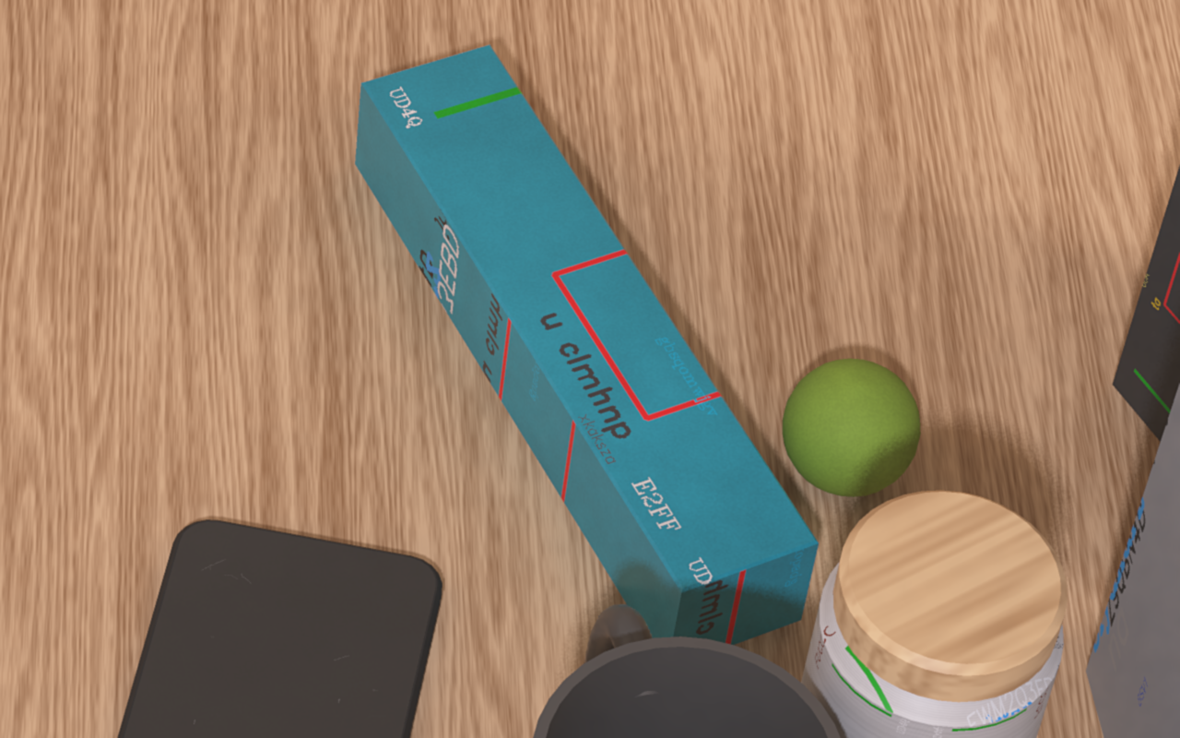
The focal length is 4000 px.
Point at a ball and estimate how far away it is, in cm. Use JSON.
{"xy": [851, 427], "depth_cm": 113.1}
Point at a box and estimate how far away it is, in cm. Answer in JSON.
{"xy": [583, 353], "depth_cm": 113.6}
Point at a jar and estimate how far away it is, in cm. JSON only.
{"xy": [939, 623], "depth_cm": 96.0}
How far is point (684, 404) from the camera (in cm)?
112.8
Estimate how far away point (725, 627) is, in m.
1.112
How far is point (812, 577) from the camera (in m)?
1.140
